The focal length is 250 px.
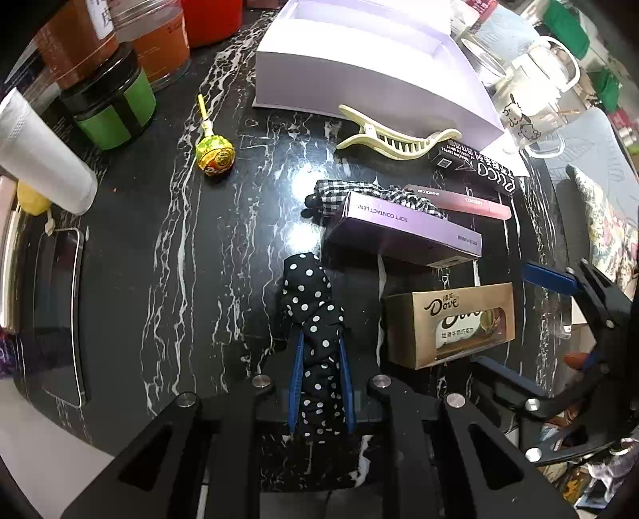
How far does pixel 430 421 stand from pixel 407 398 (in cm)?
1.2

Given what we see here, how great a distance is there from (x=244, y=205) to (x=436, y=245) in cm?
12.2

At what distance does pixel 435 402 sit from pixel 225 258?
136mm

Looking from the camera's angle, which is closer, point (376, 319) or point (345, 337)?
point (345, 337)

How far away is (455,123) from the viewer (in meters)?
0.159

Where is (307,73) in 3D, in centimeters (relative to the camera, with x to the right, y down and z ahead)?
(-0.8, -14.1, 13.4)

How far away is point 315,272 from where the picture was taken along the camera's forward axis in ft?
0.387

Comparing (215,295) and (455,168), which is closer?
(215,295)

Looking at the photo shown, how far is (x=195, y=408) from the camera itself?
0.061 m

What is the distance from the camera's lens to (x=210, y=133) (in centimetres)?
13.9

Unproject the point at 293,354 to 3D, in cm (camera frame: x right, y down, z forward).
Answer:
(-1.0, 3.4, 9.5)

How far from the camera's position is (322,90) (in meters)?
0.150

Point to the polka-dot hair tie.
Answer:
[314,319]

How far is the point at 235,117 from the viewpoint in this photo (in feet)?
0.536

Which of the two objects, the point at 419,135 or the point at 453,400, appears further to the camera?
the point at 419,135

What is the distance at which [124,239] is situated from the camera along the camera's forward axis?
13.4 cm

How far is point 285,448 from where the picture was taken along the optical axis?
0.434 ft

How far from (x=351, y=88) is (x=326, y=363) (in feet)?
0.603
